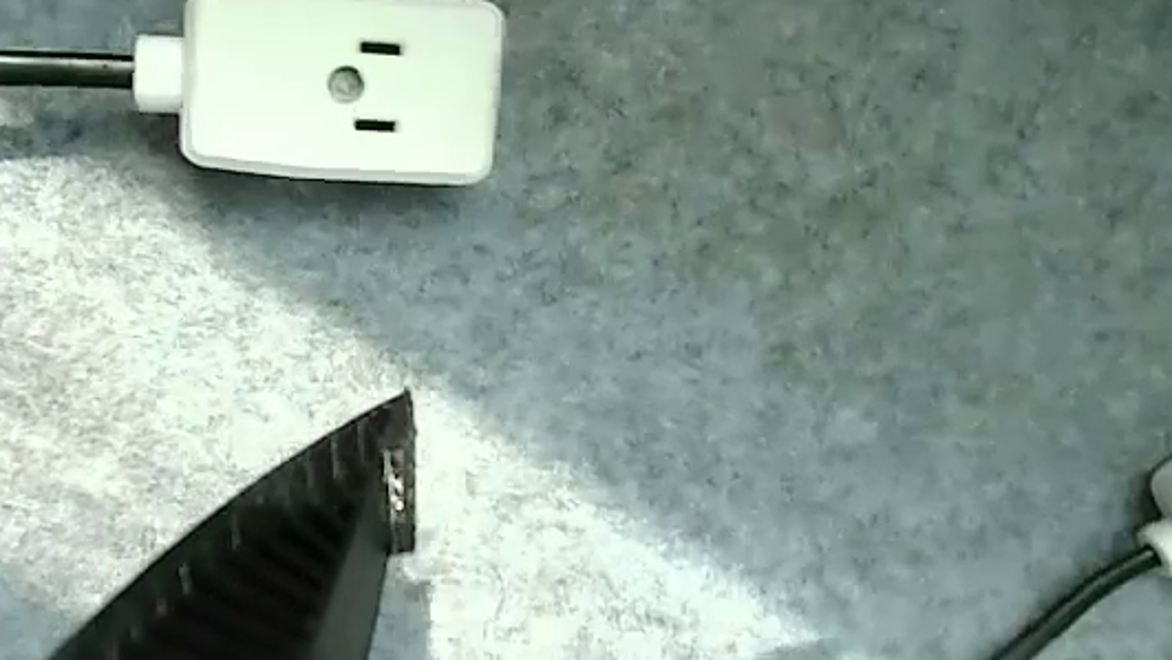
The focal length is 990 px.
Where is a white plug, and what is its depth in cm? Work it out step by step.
Pixel: (341, 84)
Endpoints: (136, 70), (497, 95)
Apparent span = √((497 - 136)² + (95 - 70)²) = 362 px
Actual span ≈ 5.6 cm
Depth = focal length · actual span / apparent span = 990 · 5.6 / 362 = 15.3 cm
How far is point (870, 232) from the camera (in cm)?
19.2
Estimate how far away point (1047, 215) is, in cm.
19.5
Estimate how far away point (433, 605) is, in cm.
19.6
